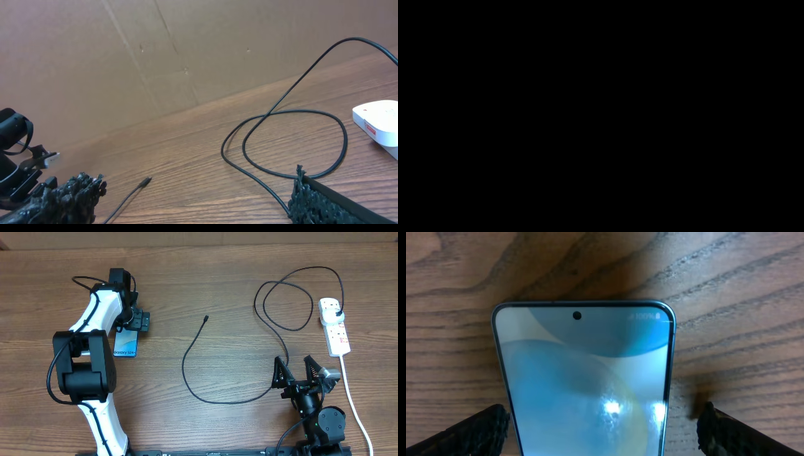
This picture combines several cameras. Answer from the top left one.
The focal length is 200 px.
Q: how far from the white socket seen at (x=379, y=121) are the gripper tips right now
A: 28.8cm
